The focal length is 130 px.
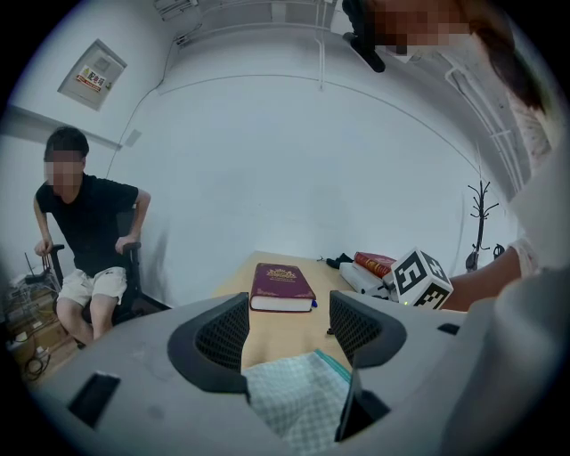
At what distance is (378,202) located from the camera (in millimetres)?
797

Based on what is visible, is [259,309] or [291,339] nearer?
[291,339]

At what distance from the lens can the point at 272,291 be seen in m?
0.31

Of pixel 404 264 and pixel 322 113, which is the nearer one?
pixel 404 264

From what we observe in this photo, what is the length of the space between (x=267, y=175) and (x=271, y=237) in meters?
0.38

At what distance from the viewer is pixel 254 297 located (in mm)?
285

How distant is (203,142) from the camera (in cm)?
75.1

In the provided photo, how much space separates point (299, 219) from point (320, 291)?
0.46 meters

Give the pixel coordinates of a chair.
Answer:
(134, 272)

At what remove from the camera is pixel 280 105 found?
29.19 inches

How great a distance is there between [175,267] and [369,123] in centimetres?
180.0

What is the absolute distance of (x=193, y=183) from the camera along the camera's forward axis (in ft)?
2.54

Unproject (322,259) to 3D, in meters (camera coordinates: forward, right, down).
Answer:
(0.824, 0.223, 0.205)

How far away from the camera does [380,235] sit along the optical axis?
2.661 feet

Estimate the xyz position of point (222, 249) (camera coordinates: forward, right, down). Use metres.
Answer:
(0.813, -0.421, 0.146)

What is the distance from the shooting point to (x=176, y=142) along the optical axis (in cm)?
73.9

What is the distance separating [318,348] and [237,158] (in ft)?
3.12

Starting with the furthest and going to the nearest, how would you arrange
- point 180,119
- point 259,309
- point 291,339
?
point 180,119 → point 259,309 → point 291,339
